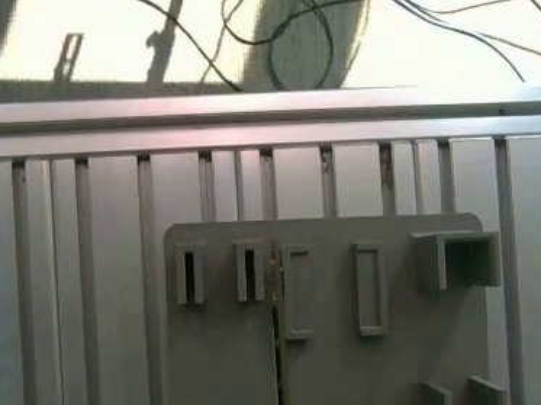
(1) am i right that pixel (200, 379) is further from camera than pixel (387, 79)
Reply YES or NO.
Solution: NO
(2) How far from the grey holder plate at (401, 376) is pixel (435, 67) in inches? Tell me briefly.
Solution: 41.3 inches or so.
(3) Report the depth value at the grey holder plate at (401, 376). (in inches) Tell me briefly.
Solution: The grey holder plate at (401, 376) sits about 14.3 inches away.
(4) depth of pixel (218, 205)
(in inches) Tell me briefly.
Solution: I'd estimate 14.7 inches.
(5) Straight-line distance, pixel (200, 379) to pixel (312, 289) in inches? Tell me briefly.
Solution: About 3.6 inches.
